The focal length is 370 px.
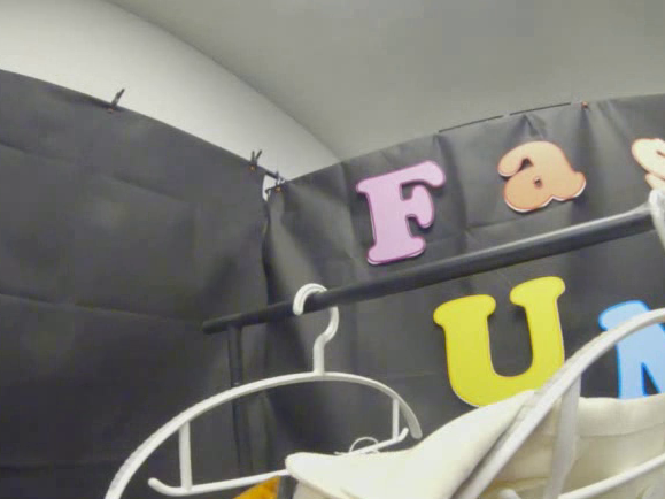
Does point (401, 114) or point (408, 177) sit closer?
point (408, 177)

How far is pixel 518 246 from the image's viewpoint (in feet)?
0.767

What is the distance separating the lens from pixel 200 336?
90.4 cm

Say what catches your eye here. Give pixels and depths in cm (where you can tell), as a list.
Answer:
- clothes rail (525, 245): 23.1 cm
- white hanger (628, 412)
- empty hanger (261, 412)
- white ceiling (479, 21)

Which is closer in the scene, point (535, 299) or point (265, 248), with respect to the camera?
point (535, 299)

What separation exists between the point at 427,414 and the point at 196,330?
0.648 m

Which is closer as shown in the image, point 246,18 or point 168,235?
point 168,235

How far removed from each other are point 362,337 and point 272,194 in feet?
2.496

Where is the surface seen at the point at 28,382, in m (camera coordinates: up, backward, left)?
(-0.281, -0.494, 0.600)

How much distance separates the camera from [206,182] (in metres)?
1.213

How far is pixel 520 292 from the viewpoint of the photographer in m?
0.819

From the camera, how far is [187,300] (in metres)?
0.926

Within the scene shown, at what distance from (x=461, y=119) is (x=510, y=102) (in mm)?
433

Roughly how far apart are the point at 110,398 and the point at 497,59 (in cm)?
281.9

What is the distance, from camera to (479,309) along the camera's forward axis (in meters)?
0.849

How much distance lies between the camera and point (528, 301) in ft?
2.628

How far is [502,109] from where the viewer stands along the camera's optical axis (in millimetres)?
2425

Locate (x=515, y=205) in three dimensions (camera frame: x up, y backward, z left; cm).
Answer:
(15.3, -94.4, -51.6)
